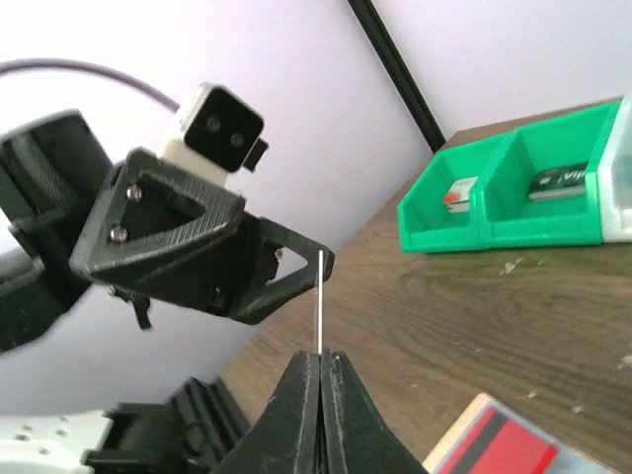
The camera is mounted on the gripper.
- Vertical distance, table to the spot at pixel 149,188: 305 mm
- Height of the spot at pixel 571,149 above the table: 35 mm
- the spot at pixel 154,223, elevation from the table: 291 mm
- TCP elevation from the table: 248 mm
